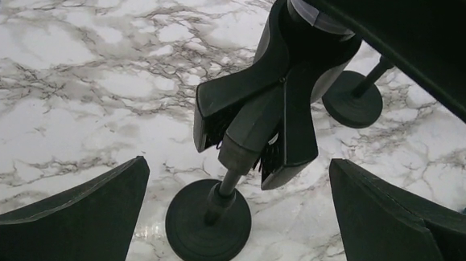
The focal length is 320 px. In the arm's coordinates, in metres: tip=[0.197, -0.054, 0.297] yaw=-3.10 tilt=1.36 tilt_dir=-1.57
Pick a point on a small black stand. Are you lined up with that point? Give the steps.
Small black stand: at (352, 101)
Going straight down, the gripper lands at: (240, 167)
Gap right in the picture ≈ 0.230 m
Gap up in the picture ≈ 0.232 m
Picture right, in the arm's axes = (cos(yaw), sin(yaw)) = (cos(-3.10), sin(-3.10)) = (-0.999, -0.042)
Picture up, in the arm's axes = (-sin(yaw), cos(yaw)) = (0.042, -0.999)
Move = gap right × picture right + gap up × picture up = 0.230 × (-0.999, -0.042) + 0.232 × (0.042, -0.999) = (-0.220, -0.241) m
Goal = tip + move = (0.197, -0.054) + (-0.220, -0.241) = (-0.023, -0.295) m
Distance to move = √((-0.220)² + (-0.241)²) = 0.326 m
Lined up (within 0.02 m)? 0.326 ≥ 0.02, so no
